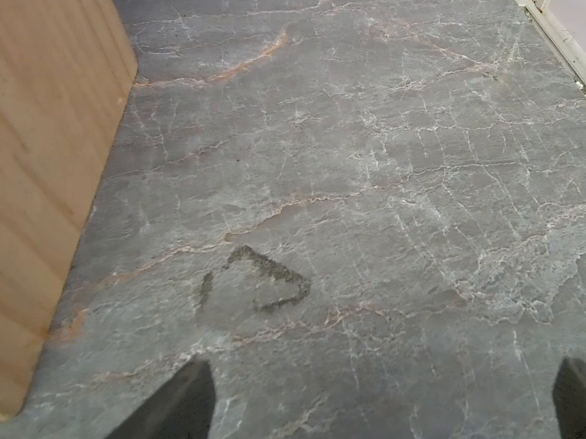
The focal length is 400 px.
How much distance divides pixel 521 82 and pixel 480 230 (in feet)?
0.45

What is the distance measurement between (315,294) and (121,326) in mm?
80

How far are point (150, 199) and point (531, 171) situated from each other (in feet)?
0.70

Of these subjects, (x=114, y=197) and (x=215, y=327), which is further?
(x=114, y=197)

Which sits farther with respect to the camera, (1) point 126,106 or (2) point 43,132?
(1) point 126,106

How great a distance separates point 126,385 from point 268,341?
5.3 centimetres

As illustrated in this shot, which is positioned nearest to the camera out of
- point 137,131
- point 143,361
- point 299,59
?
point 143,361

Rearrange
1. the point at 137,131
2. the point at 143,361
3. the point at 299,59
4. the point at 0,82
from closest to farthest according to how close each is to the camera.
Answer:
the point at 0,82 < the point at 143,361 < the point at 137,131 < the point at 299,59

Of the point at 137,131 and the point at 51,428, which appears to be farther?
the point at 137,131

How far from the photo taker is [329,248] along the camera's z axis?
20.2cm

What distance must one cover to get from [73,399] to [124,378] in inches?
0.66

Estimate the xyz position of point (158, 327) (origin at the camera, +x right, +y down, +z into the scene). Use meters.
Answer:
(-0.052, 0.040, 0.190)

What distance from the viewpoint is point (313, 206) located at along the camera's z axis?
0.22 m

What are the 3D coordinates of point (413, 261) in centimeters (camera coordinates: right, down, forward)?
(6.1, 1.9, 19.3)

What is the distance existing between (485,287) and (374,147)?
99 millimetres

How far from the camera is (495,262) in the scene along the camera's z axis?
0.617 ft

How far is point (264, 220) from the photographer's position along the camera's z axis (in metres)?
0.21

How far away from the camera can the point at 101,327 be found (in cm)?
19.3

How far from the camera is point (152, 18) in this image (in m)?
0.32

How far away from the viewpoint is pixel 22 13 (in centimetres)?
17.1

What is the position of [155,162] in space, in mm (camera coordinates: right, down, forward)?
(-73, -31, 240)

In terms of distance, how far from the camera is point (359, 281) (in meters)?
0.19

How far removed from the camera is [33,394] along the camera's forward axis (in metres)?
0.18
